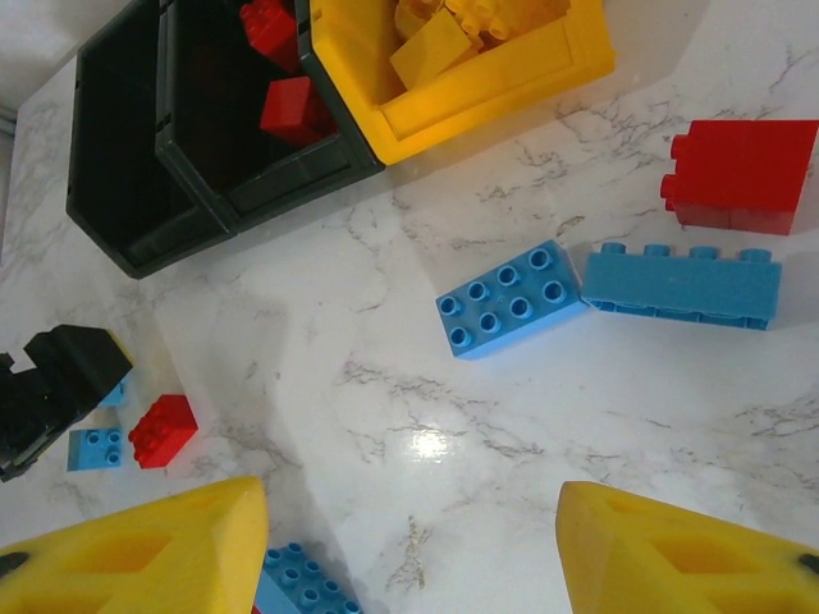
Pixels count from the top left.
Would moving the gripper to the right take it away from the long blue lego at <704, 288>?
Answer: Nope
If only the gripper can move, must it move right to line up with the red lego at <737, 179>?
Answer: Yep
On the screen, to get to the red lego at <737, 179>, which vertical direction does the long blue lego at <704, 288> need to take?
Answer: Up
